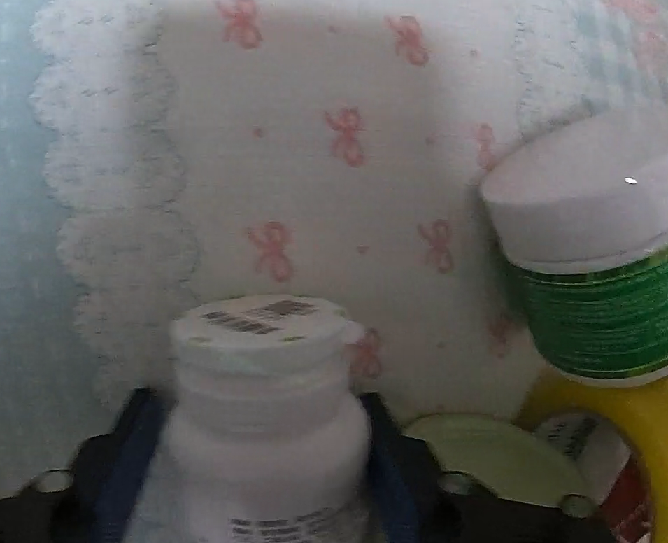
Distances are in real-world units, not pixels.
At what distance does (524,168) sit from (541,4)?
7.3cm

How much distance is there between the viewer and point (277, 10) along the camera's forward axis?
0.10m

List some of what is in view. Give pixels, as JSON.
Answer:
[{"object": "white lid", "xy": [608, 255]}]

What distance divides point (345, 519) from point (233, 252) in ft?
0.24

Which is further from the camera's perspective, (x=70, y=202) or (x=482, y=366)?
(x=482, y=366)

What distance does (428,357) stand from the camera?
0.427 ft

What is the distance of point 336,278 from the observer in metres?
0.12

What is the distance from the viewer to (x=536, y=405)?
0.15m

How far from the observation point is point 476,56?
118 millimetres

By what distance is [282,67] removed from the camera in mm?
103

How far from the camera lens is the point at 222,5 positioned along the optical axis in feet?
0.31

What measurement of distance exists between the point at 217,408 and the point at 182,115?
71 mm

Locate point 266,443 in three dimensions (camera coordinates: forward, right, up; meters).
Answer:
(0.083, -0.013, -0.035)

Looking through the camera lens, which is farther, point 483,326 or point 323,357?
point 483,326

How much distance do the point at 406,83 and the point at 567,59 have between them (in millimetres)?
74

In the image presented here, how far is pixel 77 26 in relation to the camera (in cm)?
8.5

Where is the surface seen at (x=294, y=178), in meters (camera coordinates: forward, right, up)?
(0.109, -0.010, 0.024)
